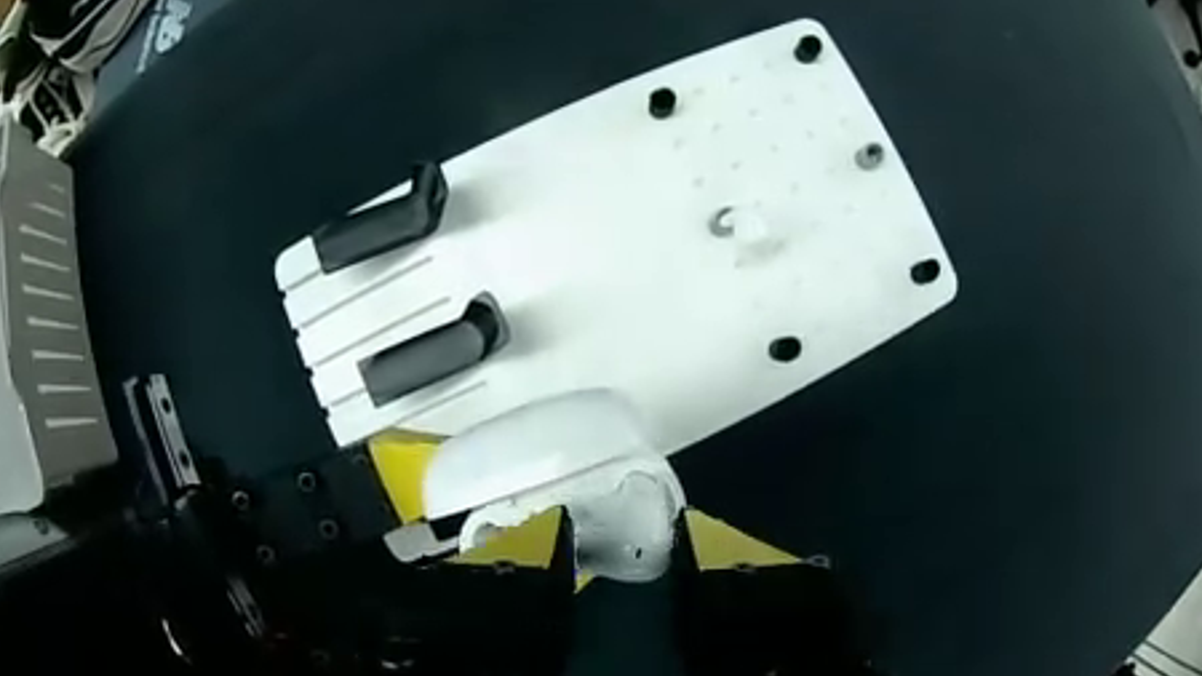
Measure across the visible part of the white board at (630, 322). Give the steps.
True span: about 15.8 cm
Endpoints: (539, 122), (686, 445)
Span in the image = sqrt((686 - 539)^2 + (445 - 122)^2) = 355 px
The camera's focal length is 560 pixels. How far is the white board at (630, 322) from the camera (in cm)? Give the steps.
Distance from the camera = focal length * true span / span in the image = 560 * 15.8 / 355 = 24.9 cm
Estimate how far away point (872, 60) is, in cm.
25.9
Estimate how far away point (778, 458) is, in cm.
24.1
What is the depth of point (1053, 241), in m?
0.255
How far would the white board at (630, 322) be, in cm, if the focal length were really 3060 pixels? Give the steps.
Distance from the camera = focal length * true span / span in the image = 3060 * 15.8 / 355 = 136.2 cm
